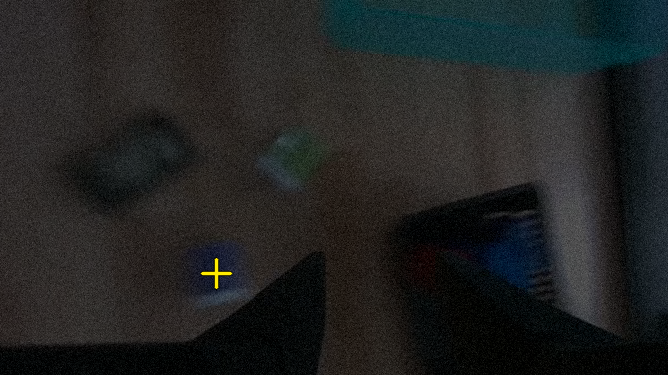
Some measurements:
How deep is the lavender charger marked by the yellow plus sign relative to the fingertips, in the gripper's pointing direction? Approx. 8.0 centimetres
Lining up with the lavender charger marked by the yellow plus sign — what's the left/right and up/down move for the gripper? Left: 8.7 centimetres, down: 5.3 centimetres
